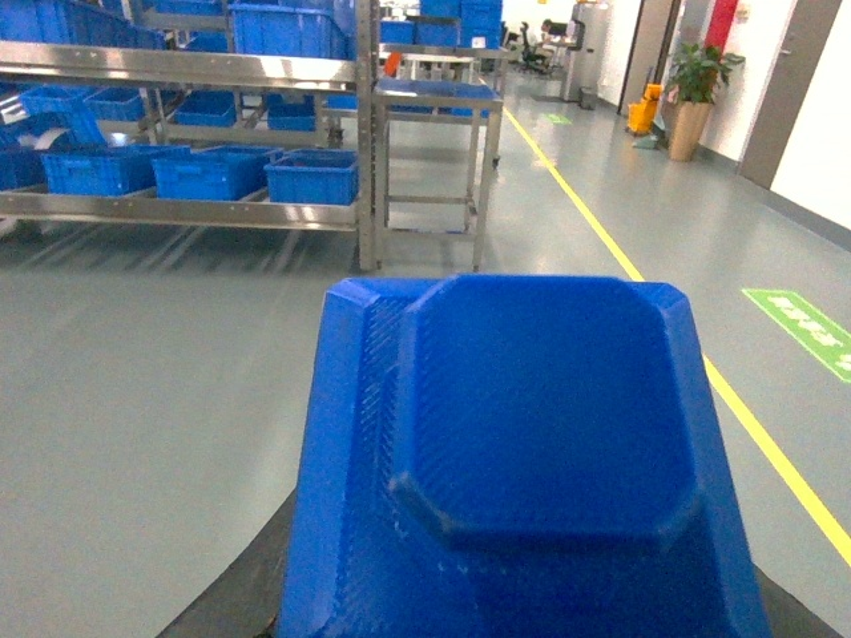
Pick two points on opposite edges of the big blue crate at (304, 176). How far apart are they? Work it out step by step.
Real span ≈ 36.2 cm
Edges: (267, 176), (358, 176)
Span in the image = 358 − 267 = 91 px
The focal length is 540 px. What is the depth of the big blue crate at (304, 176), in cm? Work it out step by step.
Depth = focal length × real span ÷ span in the image = 540 × 36.2 ÷ 91 = 214.8 cm
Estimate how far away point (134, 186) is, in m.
2.293
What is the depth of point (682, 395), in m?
0.063
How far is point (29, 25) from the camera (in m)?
1.847
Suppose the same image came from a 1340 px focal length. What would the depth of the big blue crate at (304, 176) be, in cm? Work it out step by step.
Depth = focal length × real span ÷ span in the image = 1340 × 36.2 ÷ 91 = 533.1 cm
